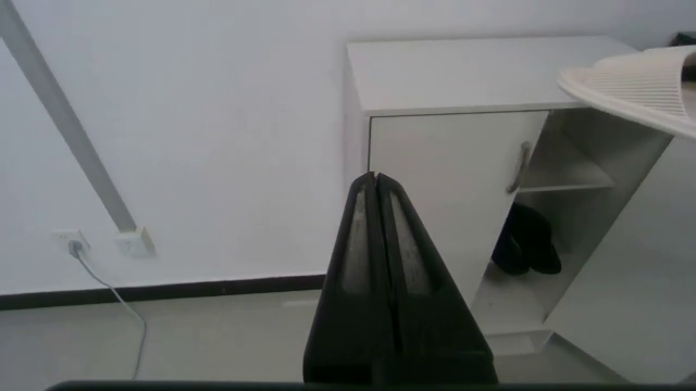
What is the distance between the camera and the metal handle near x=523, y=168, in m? Estimated at 0.479 meters.
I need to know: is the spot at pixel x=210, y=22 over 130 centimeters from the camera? Nope.
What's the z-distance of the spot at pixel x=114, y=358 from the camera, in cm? It's 87.5 centimeters away.
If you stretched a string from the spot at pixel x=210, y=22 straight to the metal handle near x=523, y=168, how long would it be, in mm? My estimate is 512 millimeters.
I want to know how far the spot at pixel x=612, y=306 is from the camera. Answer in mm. Maybe 665 millimeters.
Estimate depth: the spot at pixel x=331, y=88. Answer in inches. The depth is 25.1 inches.
